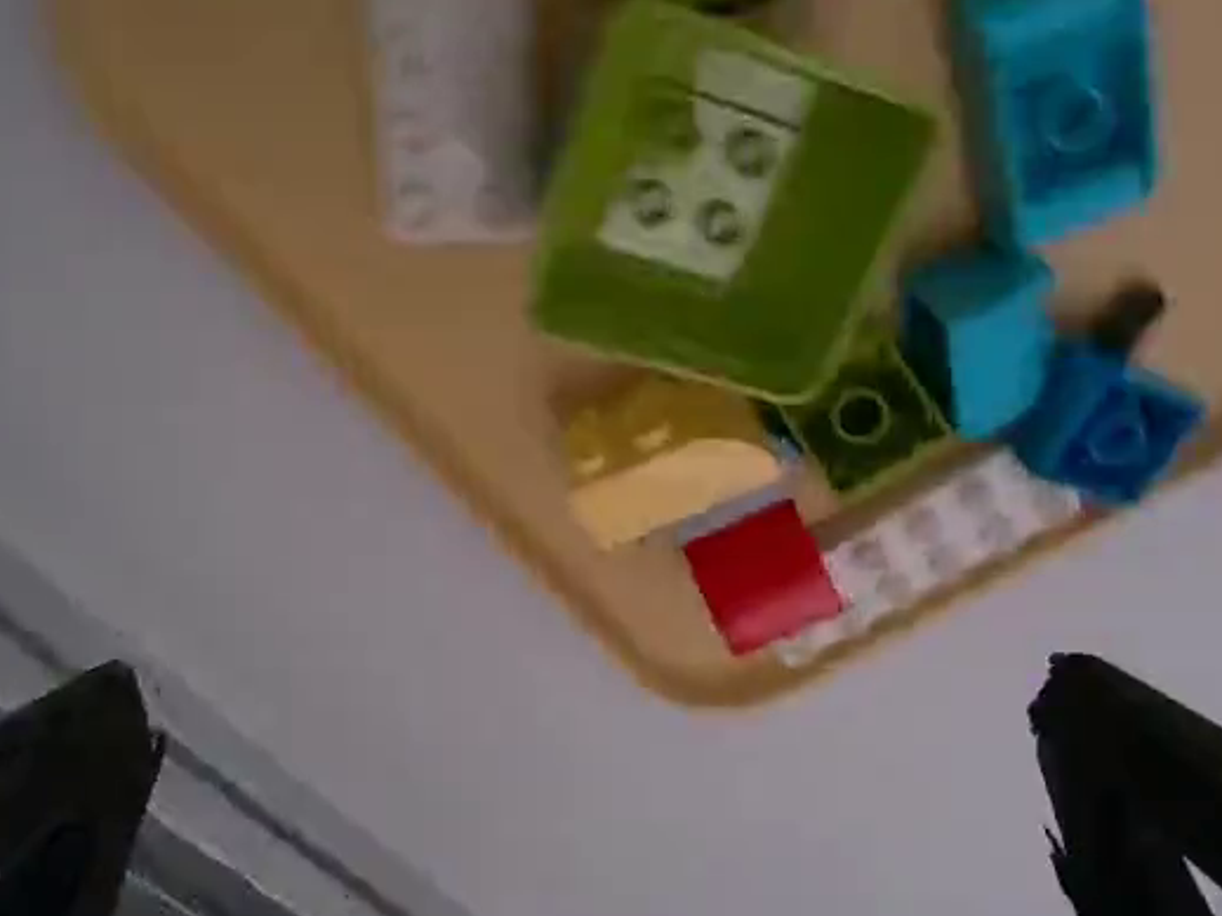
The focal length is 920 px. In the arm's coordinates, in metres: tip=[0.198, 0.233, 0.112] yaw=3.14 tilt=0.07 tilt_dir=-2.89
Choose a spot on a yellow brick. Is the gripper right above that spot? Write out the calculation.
Yellow brick: pixel (646, 429)
Where the gripper would land: (564, 352)
Gap right in the picture ≈ 0.019 m
Gap up in the picture ≈ -0.031 m
Picture right, in the arm's axes = (cos(yaw), sin(yaw)) = (cos(3.14), sin(3.14)) = (-1.000, 0.002)
Picture up, in the arm's axes = (-sin(yaw), cos(yaw)) = (-0.002, -1.000)
Move = gap right * picture right + gap up * picture up = 0.019 * (-1.000, 0.002) + (-0.031) * (-0.002, -1.000) = (-0.019, 0.031) m
Goal = tip + move = (0.198, 0.233) + (-0.019, 0.031) = (0.179, 0.264) m
Length of the move = sqrt((-0.019)^2 + 0.031^2) = 0.036 m
Lined up (within 0.02 m)? 0.036 >= 0.02, so no
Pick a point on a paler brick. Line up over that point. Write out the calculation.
Paler brick: pixel (681, 490)
Where the gripper would land: (564, 352)
Gap right in the picture ≈ 0.027 m
Gap up in the picture ≈ -0.046 m
Picture right, in the arm's axes = (cos(yaw), sin(yaw)) = (cos(3.14), sin(3.14)) = (-1.000, 0.002)
Picture up, in the arm's axes = (-sin(yaw), cos(yaw)) = (-0.002, -1.000)
Move = gap right * picture right + gap up * picture up = 0.027 * (-1.000, 0.002) + (-0.046) * (-0.002, -1.000) = (-0.027, 0.046) m
Goal = tip + move = (0.198, 0.233) + (-0.027, 0.046) = (0.171, 0.279) m
Length of the move = sqrt((-0.027)^2 + 0.046^2) = 0.053 m
Already lined up (within 0.02 m)? 0.053 >= 0.02, so no
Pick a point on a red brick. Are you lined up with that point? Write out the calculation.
Red brick: pixel (764, 575)
Where the gripper would land: (564, 352)
Gap right in the picture ≈ 0.051 m
Gap up in the picture ≈ -0.077 m
Picture right, in the arm's axes = (cos(yaw), sin(yaw)) = (cos(3.14), sin(3.14)) = (-1.000, 0.002)
Picture up, in the arm's axes = (-sin(yaw), cos(yaw)) = (-0.002, -1.000)
Move = gap right * picture right + gap up * picture up = 0.051 * (-1.000, 0.002) + (-0.077) * (-0.002, -1.000) = (-0.051, 0.077) m
Goal = tip + move = (0.198, 0.233) + (-0.051, 0.077) = (0.147, 0.310) m
Length of the move = sqrt((-0.051)^2 + 0.077^2) = 0.092 m
Lined up (within 0.02 m)? 0.092 >= 0.02, so no
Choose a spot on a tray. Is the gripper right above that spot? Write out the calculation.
Tray: pixel (328, 286)
Where the gripper would land: (564, 352)
Gap right in the picture ≈ -0.054 m
Gap up in the picture ≈ -0.001 m
Picture right, in the arm's axes = (cos(yaw), sin(yaw)) = (cos(3.14), sin(3.14)) = (-1.000, 0.002)
Picture up, in the arm's axes = (-sin(yaw), cos(yaw)) = (-0.002, -1.000)
Move = gap right * picture right + gap up * picture up = -0.054 * (-1.000, 0.002) + (-0.001) * (-0.002, -1.000) = (0.054, 0.001) m
Goal = tip + move = (0.198, 0.233) + (0.054, 0.001) = (0.252, 0.234) m
Length of the move = sqrt(0.054^2 + 0.001^2) = 0.054 m
Lined up (within 0.02 m)? 0.054 >= 0.02, so no
